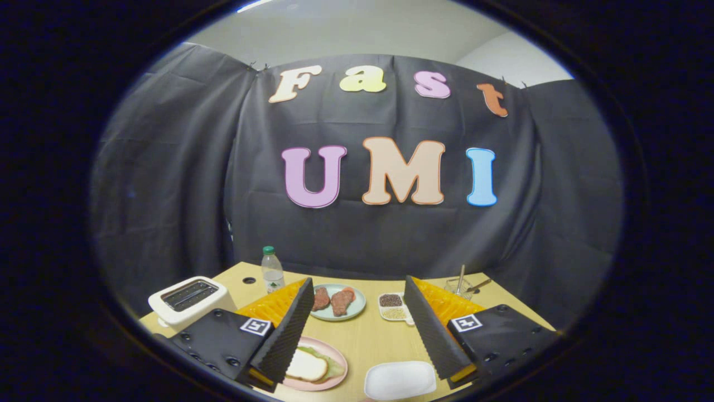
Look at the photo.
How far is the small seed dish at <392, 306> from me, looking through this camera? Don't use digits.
Nineteen inches.
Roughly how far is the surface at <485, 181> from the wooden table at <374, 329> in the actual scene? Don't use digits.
Thirty-one inches.
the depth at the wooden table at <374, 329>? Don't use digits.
Fifteen inches.
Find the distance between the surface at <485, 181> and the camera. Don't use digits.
Twenty-seven inches.
